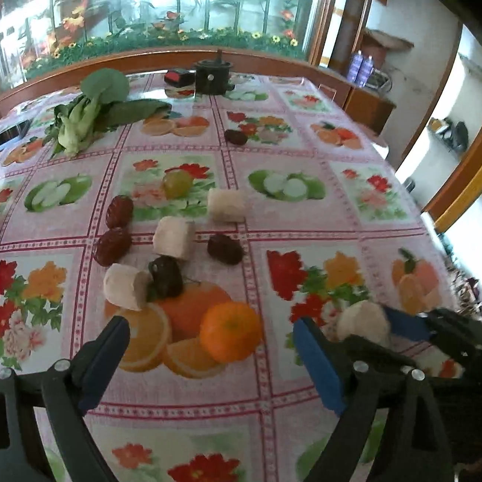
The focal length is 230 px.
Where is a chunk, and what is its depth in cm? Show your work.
Location: (173, 236)
Edges: (169, 256), (178, 217)
Span in the image = √((178 - 169)² + (256 - 217)²) = 40 px
True span ≈ 2.6 cm
Depth = focal length · true span / span in the image = 230 · 2.6 / 40 = 14.9 cm
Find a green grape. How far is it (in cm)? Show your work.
Location: (177, 181)
Edges: (162, 188), (193, 179)
Span in the image = √((193 - 162)² + (188 - 179)²) = 32 px
True span ≈ 2.6 cm
Depth = focal length · true span / span in the image = 230 · 2.6 / 32 = 18.7 cm
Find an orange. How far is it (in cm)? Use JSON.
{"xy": [231, 332], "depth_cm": 11.1}
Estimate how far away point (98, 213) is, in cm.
17.7
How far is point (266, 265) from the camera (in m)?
0.165
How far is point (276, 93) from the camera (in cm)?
34.3
